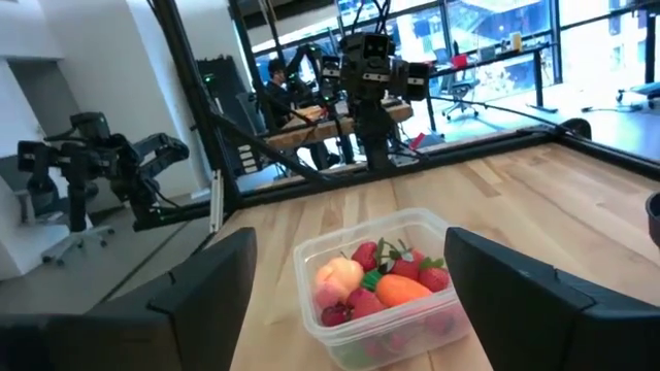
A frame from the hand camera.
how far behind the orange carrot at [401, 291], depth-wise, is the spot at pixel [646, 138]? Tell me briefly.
by 87.4 inches
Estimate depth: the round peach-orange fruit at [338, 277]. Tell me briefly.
Close to 14.2 inches.
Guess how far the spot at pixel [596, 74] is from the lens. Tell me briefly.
Depth: 144.9 inches.
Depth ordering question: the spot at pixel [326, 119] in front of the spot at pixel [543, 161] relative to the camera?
no
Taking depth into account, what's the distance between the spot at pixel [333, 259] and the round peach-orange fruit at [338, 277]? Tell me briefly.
Roughly 1.5 inches.
